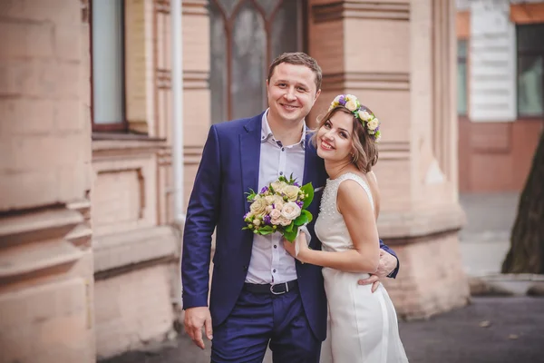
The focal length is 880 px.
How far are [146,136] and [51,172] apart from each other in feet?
11.6

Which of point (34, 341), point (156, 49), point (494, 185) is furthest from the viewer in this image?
point (494, 185)

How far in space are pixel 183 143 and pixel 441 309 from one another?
10.0 feet

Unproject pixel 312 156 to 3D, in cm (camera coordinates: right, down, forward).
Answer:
(18, -11, 389)

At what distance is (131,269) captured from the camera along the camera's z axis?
264 inches

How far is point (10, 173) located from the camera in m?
3.36

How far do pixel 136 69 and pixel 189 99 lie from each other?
55 centimetres

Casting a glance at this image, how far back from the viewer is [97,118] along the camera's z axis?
22.8ft

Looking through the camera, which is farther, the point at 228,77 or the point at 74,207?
the point at 228,77

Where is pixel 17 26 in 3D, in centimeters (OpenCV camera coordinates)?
(-96, -59, 335)

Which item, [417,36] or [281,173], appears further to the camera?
[417,36]

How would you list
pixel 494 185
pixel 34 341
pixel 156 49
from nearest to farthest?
pixel 34 341, pixel 156 49, pixel 494 185

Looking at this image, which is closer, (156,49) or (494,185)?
(156,49)

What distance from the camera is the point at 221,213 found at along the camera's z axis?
384cm

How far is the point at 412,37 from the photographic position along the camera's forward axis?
8.29 m

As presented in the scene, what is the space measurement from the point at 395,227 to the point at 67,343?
4845 millimetres

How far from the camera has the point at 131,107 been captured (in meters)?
7.17

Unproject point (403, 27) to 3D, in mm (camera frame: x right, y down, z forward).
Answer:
(1209, -1419, 8164)

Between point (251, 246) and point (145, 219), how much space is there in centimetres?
347

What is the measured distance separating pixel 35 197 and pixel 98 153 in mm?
3063

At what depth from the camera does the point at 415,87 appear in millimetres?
8328

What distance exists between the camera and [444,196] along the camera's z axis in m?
8.96

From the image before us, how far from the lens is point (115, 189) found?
22.5 ft
